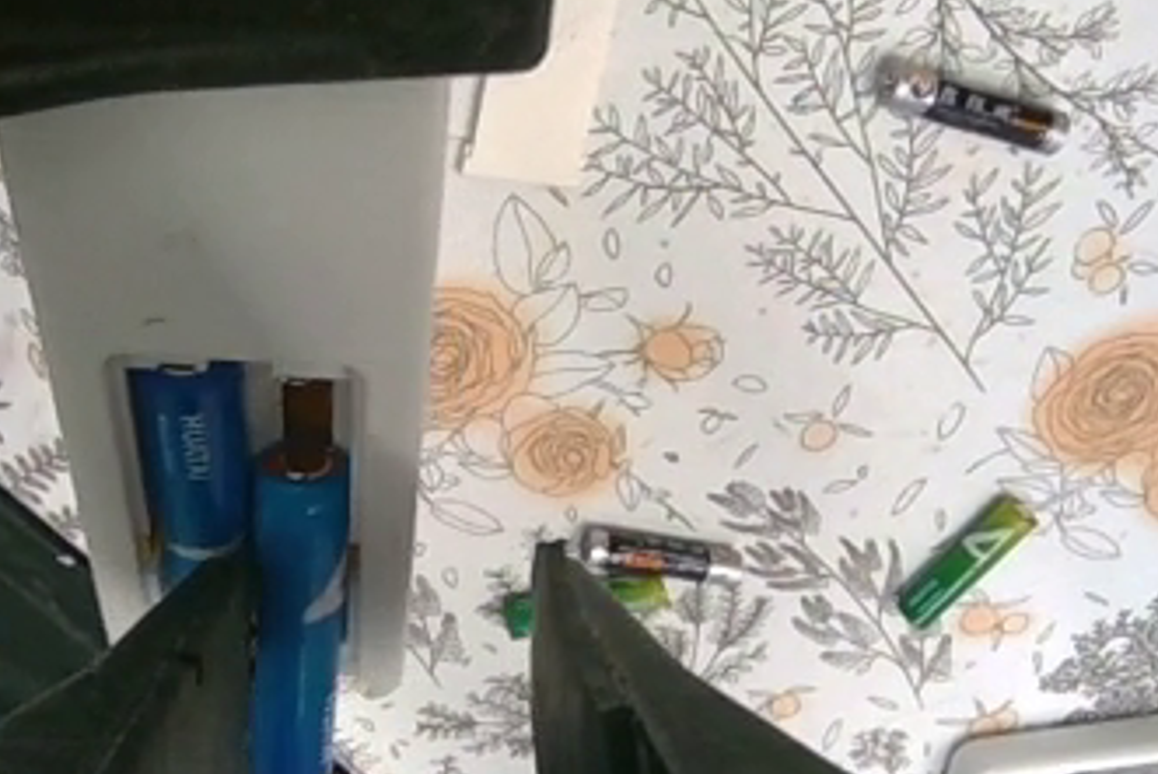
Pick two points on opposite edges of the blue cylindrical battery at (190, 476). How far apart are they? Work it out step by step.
True size ≈ 1.0 cm
Edge pixels: (148, 480), (249, 471)
Apparent size = √((249 − 148)² + (480 − 471)²) = 101 px
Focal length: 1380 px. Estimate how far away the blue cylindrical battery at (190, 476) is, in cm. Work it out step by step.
Distance = focal length × true size / apparent size = 1380 × 1.0 / 101 = 13.7 cm
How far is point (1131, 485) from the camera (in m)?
0.36
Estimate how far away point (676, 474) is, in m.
0.35
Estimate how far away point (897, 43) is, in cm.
28.7
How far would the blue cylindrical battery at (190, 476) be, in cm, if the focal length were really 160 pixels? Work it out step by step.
Distance = focal length × true size / apparent size = 160 × 1.0 / 101 = 1.6 cm
